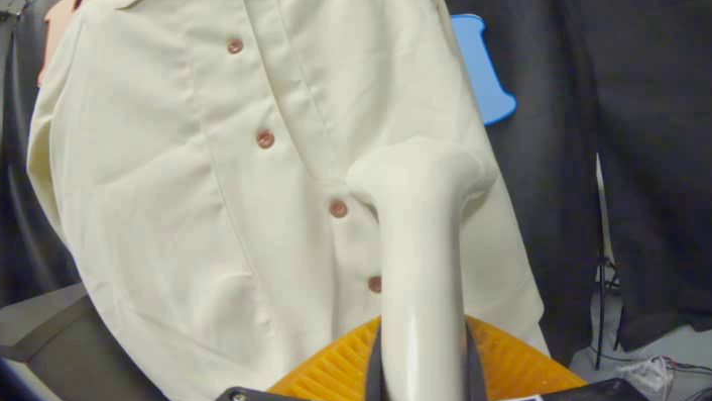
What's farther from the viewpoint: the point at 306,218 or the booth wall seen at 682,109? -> The booth wall seen at 682,109 is further away.
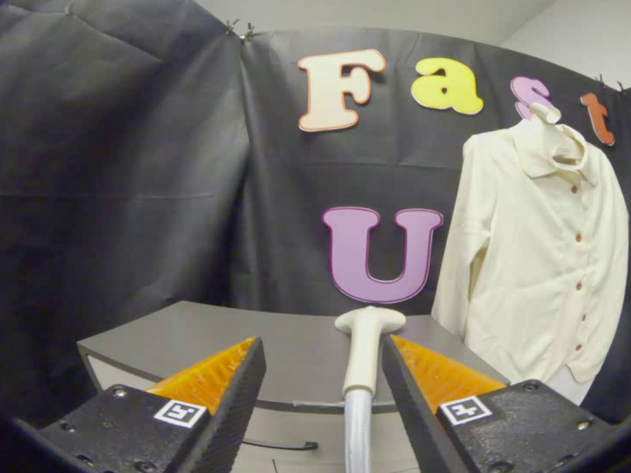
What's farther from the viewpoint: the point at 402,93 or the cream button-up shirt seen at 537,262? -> The point at 402,93 is further away.
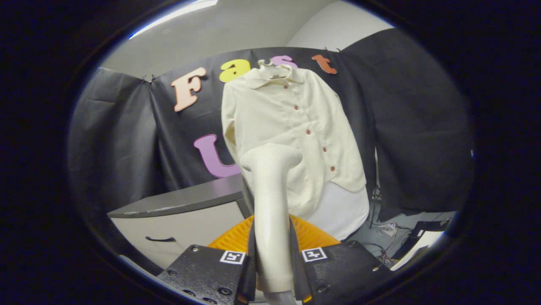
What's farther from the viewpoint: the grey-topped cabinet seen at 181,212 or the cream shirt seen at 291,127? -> The cream shirt is further away.
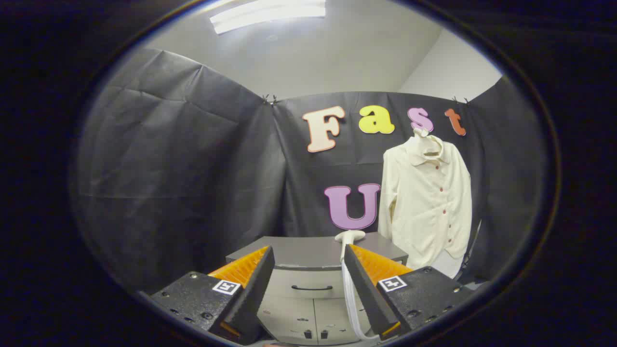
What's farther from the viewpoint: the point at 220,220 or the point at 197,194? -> The point at 220,220 is further away.
